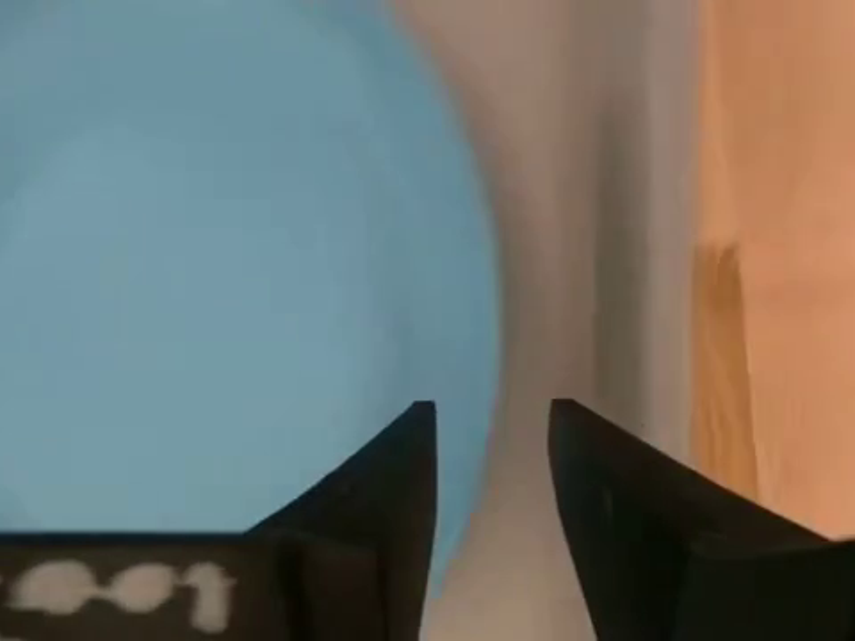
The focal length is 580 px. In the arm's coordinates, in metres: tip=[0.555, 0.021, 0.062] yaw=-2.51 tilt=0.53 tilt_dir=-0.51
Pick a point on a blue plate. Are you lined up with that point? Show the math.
Blue plate: pixel (186, 260)
Where the gripper would land: (530, 417)
Error right in the picture: about -0.111 m
Error up in the picture: about 0.051 m
Picture right, in the arm's axes = (cos(yaw), sin(yaw)) = (cos(-2.51), sin(-2.51)) = (-0.807, -0.590)
Picture up, in the arm's axes = (-sin(yaw), cos(yaw)) = (0.590, -0.807)
Move = error right * picture right + error up * picture up = -0.111 * (-0.807, -0.590) + 0.051 * (0.590, -0.807) = (0.120, 0.024) m
Target = tip + move = (0.555, 0.021) + (0.120, 0.024) = (0.675, 0.045) m
Length of the move = sqrt(0.120^2 + 0.024^2) = 0.122 m
Lined up (within 0.02 m)? 0.122 >= 0.02, so no
